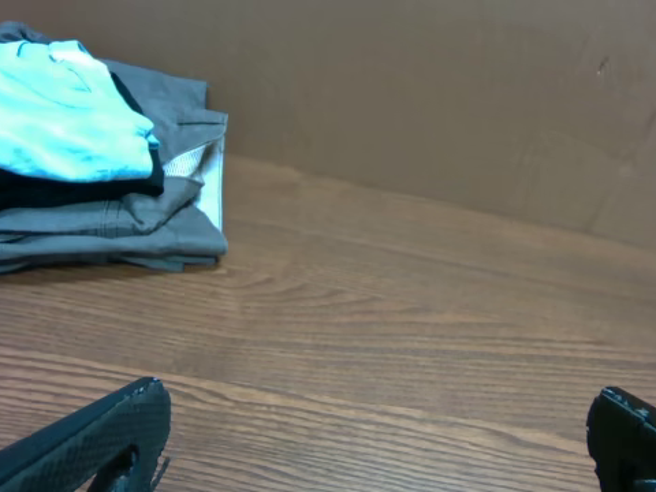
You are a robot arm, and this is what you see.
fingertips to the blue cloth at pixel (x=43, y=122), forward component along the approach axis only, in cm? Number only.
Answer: 25.8
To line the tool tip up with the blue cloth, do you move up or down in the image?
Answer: up
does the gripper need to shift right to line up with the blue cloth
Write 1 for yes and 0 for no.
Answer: 0
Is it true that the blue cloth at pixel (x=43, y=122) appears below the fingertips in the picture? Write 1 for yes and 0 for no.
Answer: 0
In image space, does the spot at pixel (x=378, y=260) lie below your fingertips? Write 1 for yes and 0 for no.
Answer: 0
